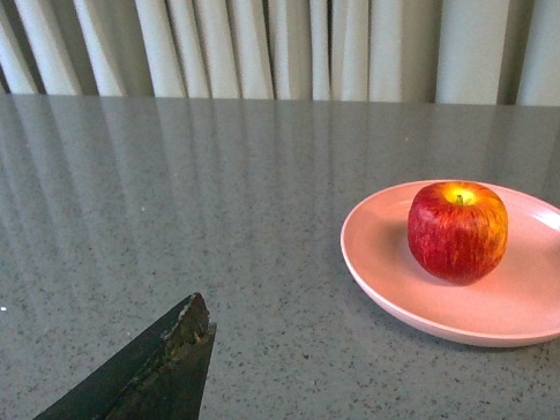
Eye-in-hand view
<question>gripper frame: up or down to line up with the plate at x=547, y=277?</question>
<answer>down</answer>
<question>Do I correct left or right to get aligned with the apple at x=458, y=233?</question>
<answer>right</answer>
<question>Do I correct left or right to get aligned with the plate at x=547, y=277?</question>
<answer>right</answer>
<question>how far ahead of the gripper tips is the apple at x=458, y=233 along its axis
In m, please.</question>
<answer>0.172</answer>
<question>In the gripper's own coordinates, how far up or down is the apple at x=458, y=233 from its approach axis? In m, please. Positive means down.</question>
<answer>0.098</answer>
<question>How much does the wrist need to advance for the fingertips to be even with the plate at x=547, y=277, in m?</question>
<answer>0.189</answer>
